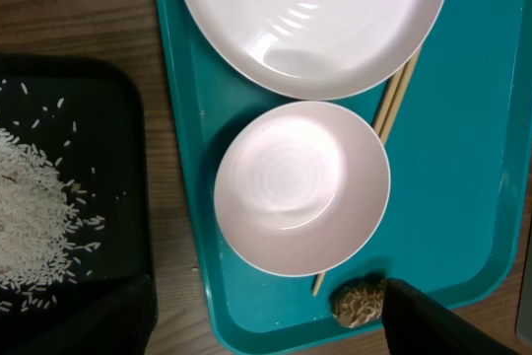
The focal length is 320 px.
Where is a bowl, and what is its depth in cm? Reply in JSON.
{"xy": [301, 193], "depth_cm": 25.0}
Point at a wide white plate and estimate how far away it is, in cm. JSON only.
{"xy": [316, 48], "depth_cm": 22.7}
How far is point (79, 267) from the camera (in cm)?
23.3
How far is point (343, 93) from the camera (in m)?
0.225
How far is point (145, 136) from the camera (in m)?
0.221
